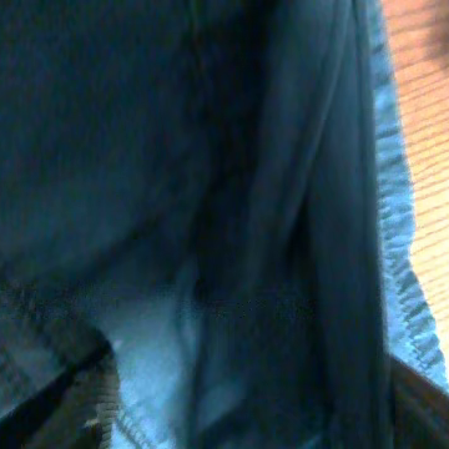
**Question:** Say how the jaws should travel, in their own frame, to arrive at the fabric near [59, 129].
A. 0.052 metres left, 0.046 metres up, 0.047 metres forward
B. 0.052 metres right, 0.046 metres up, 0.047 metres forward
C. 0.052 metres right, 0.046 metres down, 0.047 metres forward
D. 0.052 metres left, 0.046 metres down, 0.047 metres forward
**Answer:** A. 0.052 metres left, 0.046 metres up, 0.047 metres forward

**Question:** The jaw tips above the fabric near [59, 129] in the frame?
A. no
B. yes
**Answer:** A. no

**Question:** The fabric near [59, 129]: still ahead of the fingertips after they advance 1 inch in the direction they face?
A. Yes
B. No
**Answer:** A. Yes

